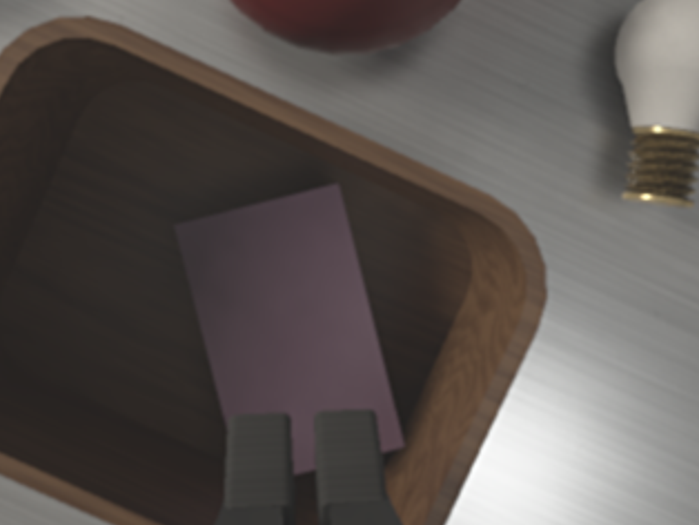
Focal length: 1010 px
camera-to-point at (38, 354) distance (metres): 0.25
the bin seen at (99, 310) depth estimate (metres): 0.25
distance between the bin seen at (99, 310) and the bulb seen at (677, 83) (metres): 0.15
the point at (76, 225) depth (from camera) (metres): 0.25
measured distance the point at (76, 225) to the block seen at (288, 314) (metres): 0.06
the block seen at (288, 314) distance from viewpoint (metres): 0.23
